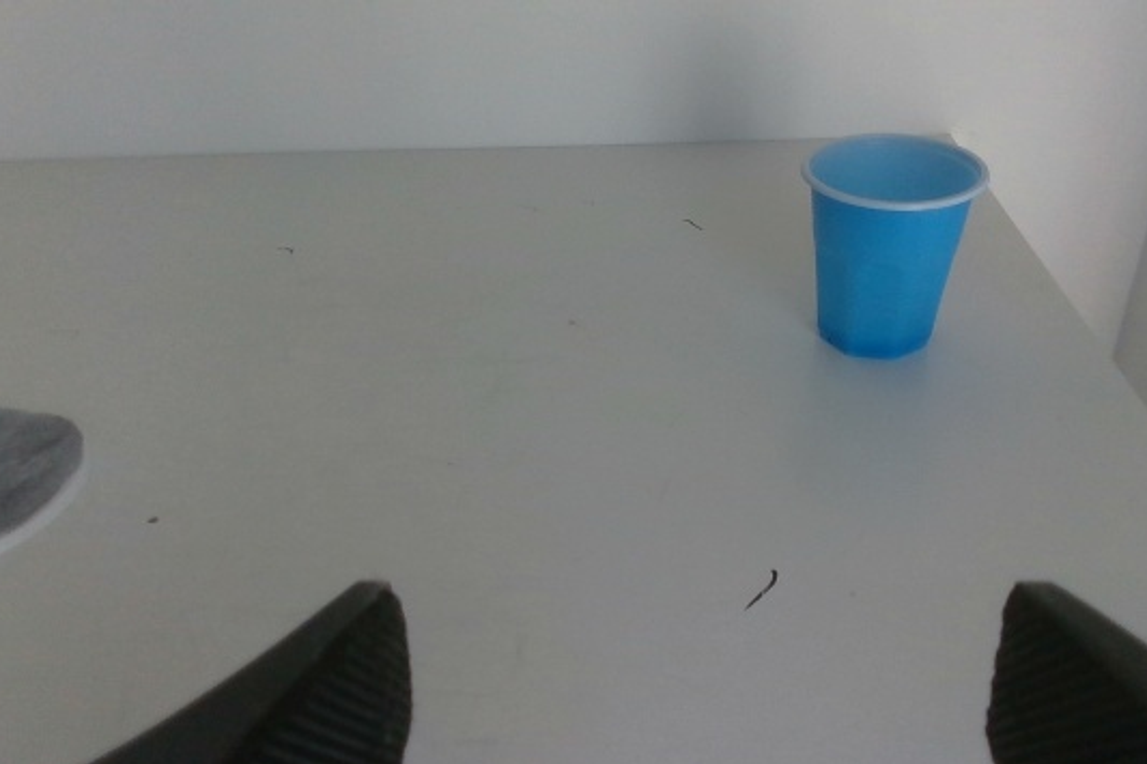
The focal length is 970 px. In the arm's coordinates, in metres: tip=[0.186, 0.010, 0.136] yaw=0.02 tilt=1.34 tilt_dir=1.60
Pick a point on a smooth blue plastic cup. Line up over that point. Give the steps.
Smooth blue plastic cup: pixel (891, 242)
Where the gripper would land: below the picture
Gap right in the picture: about 0.082 m
Gap up in the picture: about 0.265 m
Picture right, in the arm's axes = (cos(yaw), sin(yaw)) = (cos(0.02), sin(0.02)) = (1.000, 0.020)
Picture up, in the arm's axes = (-sin(yaw), cos(yaw)) = (-0.020, 1.000)
Move = gap right * picture right + gap up * picture up = 0.082 * (1.000, 0.020) + 0.265 * (-0.020, 1.000) = (0.077, 0.267) m
New position = tip + move = (0.186, 0.010) + (0.077, 0.267) = (0.263, 0.277) m
Distance to move = sqrt(0.077^2 + 0.267^2) = 0.278 m
Lined up before moving (within 0.02 m)? 0.278 >= 0.02, so no
